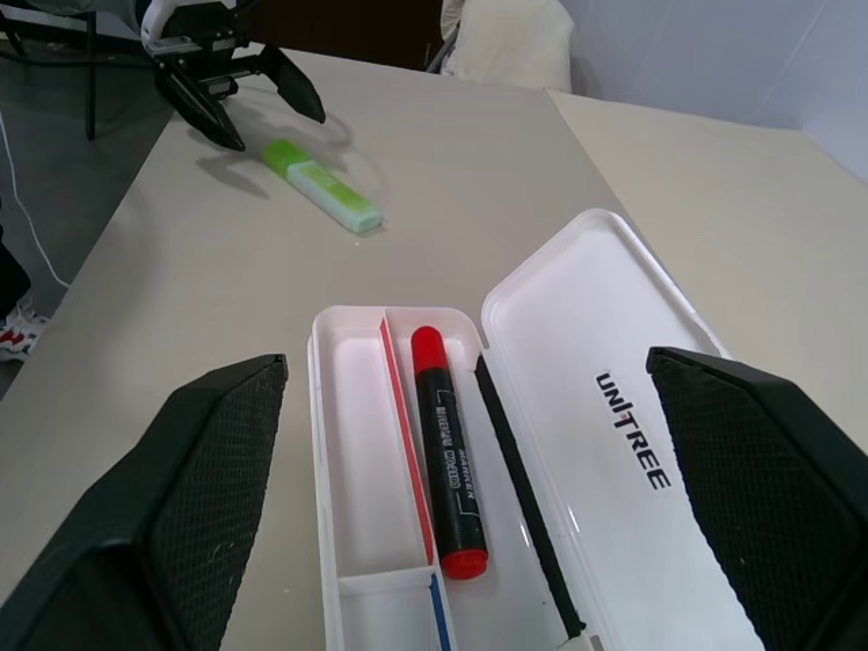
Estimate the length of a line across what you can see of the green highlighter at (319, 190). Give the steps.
Actual size ≈ 2.4 cm
Edges: (312, 200), (332, 174)
Apparent size = √((332 − 312)² + (200 − 174)²) = 33 px
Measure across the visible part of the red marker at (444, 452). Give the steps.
Actual size ≈ 1.7 cm
Edges: (426, 456), (466, 449)
Apparent size = √((466 − 426)² + (456 − 449)²) = 41 px
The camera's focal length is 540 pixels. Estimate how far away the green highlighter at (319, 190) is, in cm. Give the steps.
Depth = focal length × actual size / apparent size = 540 × 2.4 / 33 = 39.3 cm
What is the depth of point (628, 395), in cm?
20.5
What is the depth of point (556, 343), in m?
0.242
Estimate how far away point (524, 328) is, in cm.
26.2
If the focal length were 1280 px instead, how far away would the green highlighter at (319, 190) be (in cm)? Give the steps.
Depth = focal length × actual size / apparent size = 1280 × 2.4 / 33 = 93.1 cm
